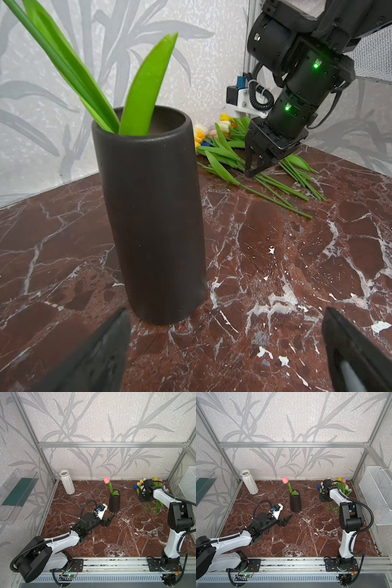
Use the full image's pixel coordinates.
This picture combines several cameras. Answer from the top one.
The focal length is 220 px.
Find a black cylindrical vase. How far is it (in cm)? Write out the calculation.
Position in the image: (151, 220)
Opposite edges: (109, 224), (202, 208)
Size in pixels = √((202 − 109)² + (224 − 208)²) = 94 px
Actual size ≈ 7.9 cm
Depth = focal length × actual size / size in pixels = 220 × 7.9 / 94 = 18.5 cm
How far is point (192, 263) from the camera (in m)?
0.224
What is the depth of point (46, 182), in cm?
46.7
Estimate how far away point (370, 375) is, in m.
0.063
